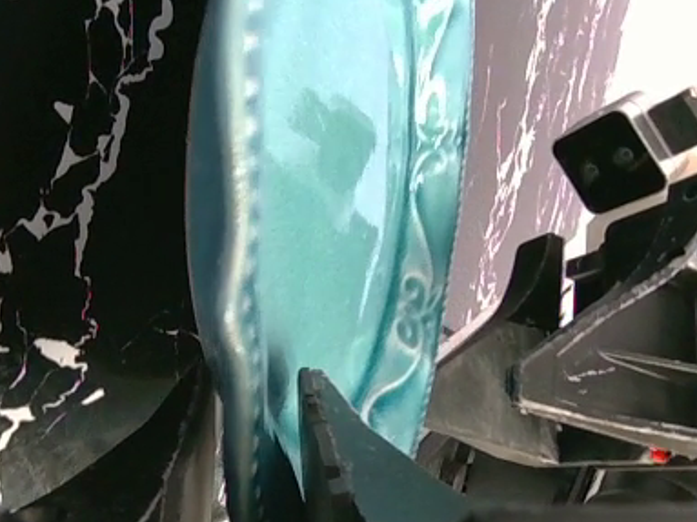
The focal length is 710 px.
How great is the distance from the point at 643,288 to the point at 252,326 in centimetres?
15.7

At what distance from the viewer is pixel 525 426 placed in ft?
0.919

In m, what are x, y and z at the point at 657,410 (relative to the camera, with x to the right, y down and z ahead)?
(0.096, 0.047, 0.229)

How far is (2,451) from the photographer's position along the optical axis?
0.130 metres

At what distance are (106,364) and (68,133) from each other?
5.2 cm

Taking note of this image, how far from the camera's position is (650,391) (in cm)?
23.0

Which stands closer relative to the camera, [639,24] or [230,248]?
[230,248]

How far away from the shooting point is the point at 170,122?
15.3cm

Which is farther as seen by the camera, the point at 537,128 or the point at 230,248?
the point at 537,128

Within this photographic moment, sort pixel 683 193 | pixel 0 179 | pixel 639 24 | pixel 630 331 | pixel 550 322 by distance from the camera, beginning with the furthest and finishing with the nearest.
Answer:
pixel 639 24 → pixel 550 322 → pixel 683 193 → pixel 630 331 → pixel 0 179

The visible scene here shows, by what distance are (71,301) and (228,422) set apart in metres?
0.044

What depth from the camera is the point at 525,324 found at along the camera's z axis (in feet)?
0.972

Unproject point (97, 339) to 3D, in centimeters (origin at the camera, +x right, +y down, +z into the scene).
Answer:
(-5.4, 1.7, 14.7)

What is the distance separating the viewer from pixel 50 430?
14.0cm

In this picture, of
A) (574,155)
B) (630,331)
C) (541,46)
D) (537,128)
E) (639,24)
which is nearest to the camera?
(630,331)

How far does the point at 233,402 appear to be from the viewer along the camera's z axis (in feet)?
0.395

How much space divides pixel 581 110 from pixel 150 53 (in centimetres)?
45.5

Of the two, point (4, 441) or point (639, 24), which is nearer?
point (4, 441)

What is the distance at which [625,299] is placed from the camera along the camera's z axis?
0.233 meters

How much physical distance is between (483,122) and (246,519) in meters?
0.264

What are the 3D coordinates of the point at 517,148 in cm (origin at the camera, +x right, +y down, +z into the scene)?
(9.3, -6.2, 41.1)

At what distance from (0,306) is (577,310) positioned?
257mm

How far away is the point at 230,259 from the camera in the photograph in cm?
11.9
